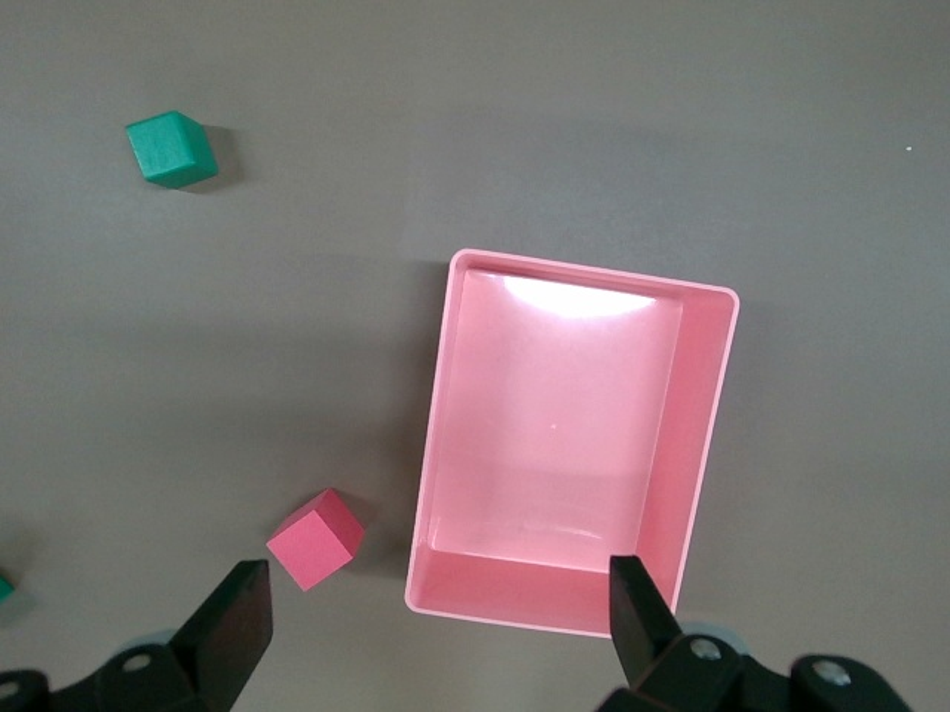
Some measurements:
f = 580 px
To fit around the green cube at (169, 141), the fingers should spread 6 centimetres.
